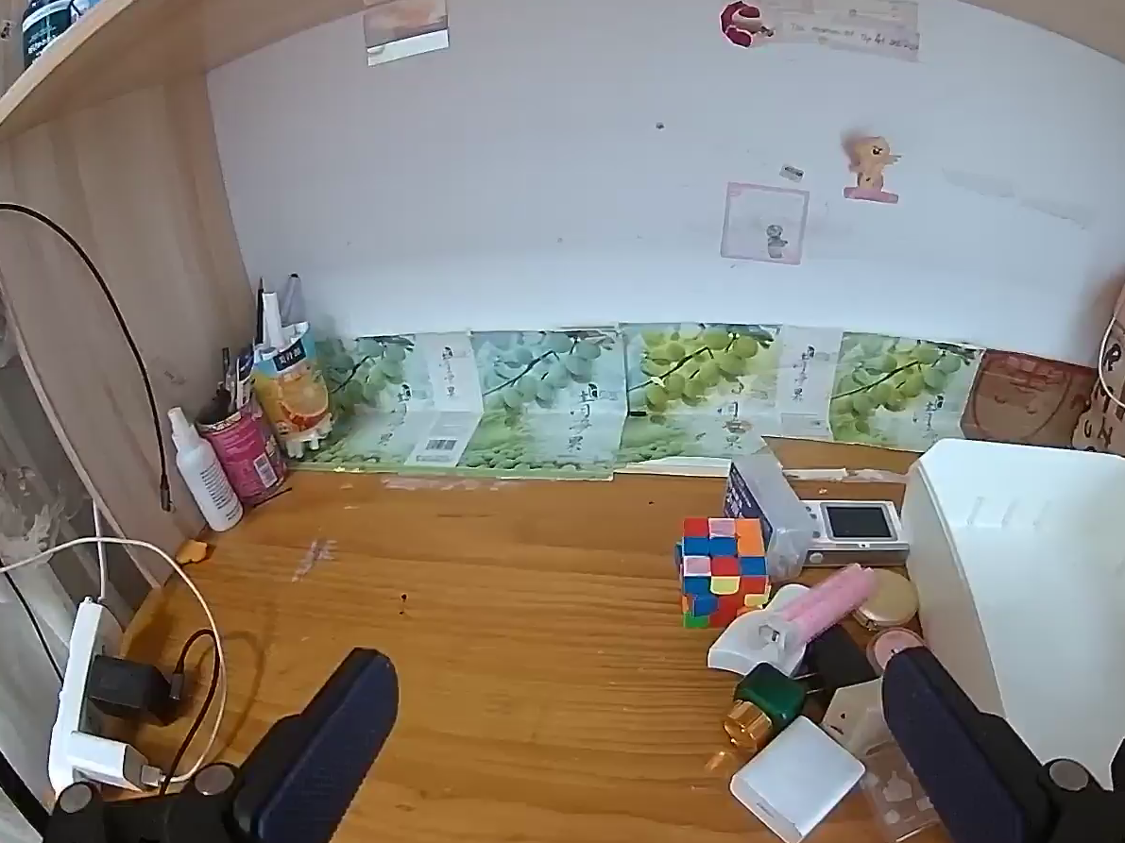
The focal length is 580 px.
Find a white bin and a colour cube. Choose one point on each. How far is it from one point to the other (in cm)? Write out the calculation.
White bin: at (1069, 608), depth ≈ 39.2 cm
Colour cube: at (718, 557), depth ≈ 39.2 cm
Gap in the image plane ≈ 32.5 cm
Depth gap = 39.2 - 39.2 = 0.0 cm
Total distance = √(gap in the image plane² + depth gap²) = √(32.5² + 0.0²) = 32.5 cm
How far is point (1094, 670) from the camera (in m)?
0.342
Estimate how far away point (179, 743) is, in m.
0.317
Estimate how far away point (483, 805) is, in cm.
31.2
